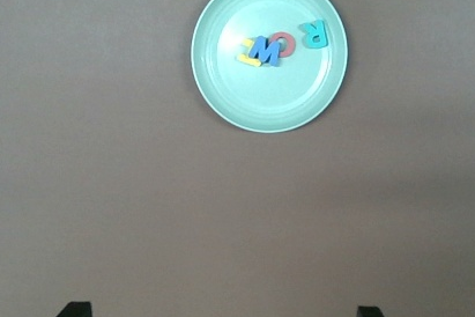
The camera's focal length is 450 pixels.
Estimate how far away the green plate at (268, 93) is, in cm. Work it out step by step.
Physical size ≈ 19.9 cm
Edge pixels: (192, 53), (347, 53)
Size in pixels = 347 - 192 = 155 px
Distance = focal length × physical size / size in pixels = 450 × 19.9 / 155 = 57.8 cm
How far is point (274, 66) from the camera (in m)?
0.593
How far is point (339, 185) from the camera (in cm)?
63.0
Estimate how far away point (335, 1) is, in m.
0.578
